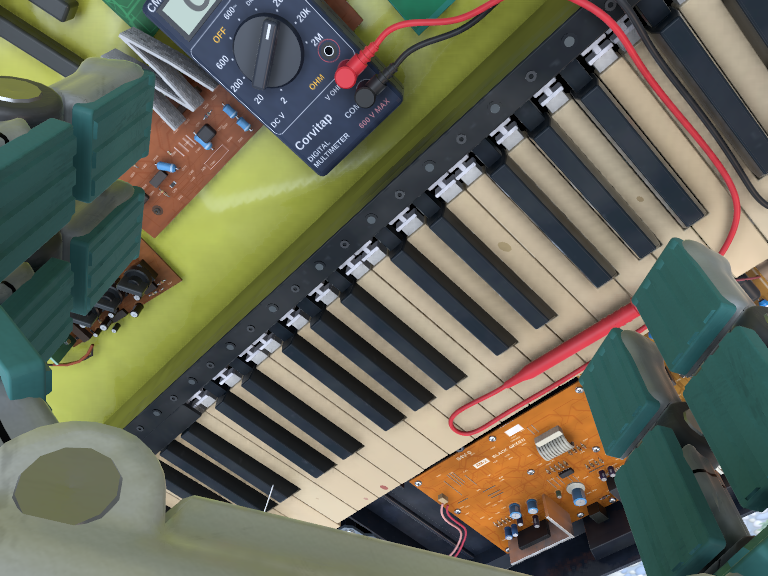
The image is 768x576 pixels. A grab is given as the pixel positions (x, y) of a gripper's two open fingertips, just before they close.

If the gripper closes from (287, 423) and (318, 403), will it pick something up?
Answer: Yes

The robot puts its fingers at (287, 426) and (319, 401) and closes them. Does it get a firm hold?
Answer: Yes

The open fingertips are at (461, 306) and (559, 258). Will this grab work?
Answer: No

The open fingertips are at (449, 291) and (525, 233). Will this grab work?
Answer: No

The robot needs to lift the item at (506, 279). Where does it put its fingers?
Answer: [[469, 282], [512, 251]]

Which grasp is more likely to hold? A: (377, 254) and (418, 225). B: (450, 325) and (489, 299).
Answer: B

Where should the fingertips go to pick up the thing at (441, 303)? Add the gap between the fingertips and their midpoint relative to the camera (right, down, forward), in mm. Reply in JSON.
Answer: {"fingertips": [[442, 314], [473, 290]], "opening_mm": 23, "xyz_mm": [41, 8, 341]}

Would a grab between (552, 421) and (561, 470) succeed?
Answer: No

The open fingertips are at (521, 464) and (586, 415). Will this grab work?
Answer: Yes

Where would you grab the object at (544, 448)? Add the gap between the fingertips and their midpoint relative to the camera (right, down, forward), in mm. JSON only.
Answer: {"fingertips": [[526, 454], [579, 427]], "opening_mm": 46, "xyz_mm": [125, 114, 453]}

